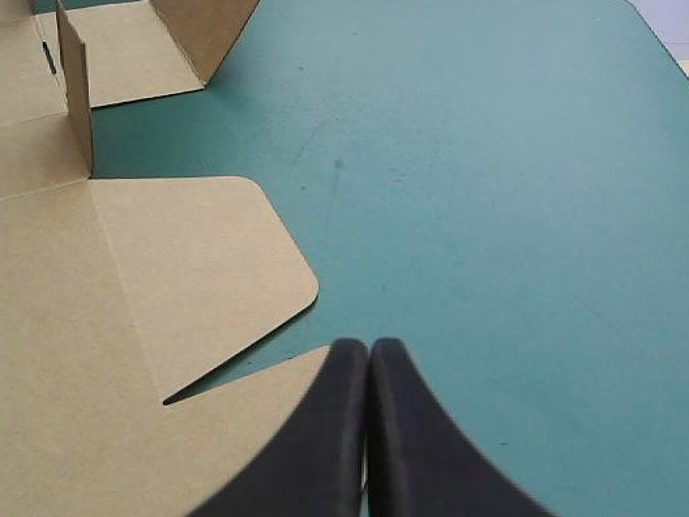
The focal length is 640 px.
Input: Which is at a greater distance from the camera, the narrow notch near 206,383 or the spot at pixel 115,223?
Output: The spot at pixel 115,223.
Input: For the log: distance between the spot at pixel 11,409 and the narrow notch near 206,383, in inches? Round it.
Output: Approx. 3 inches.
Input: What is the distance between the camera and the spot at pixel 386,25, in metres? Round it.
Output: Approx. 0.63 metres.
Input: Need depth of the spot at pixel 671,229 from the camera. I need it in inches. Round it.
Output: Approx. 17 inches.
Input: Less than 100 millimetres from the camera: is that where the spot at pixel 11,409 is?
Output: No.
